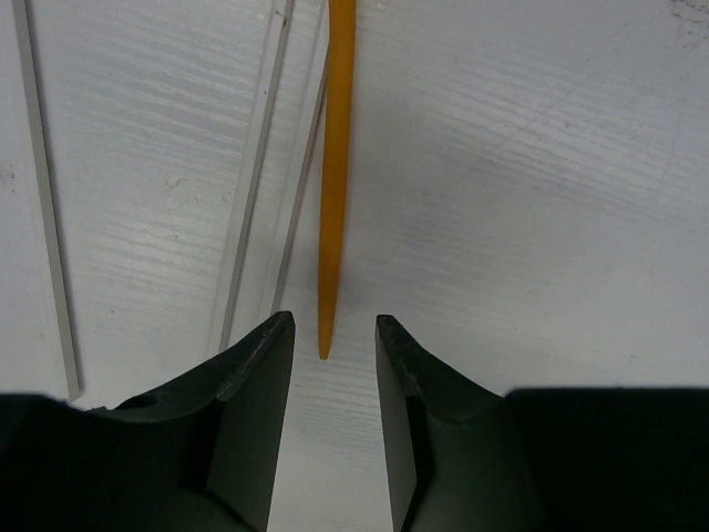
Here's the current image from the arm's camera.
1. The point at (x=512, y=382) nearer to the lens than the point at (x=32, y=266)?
no
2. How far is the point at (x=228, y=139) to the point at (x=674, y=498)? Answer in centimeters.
about 14.0 centimetres
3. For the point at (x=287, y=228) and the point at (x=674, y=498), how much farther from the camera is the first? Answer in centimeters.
about 12.5 centimetres
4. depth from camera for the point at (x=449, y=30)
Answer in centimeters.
about 13.0 centimetres
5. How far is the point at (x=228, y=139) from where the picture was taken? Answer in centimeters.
about 14.0 centimetres
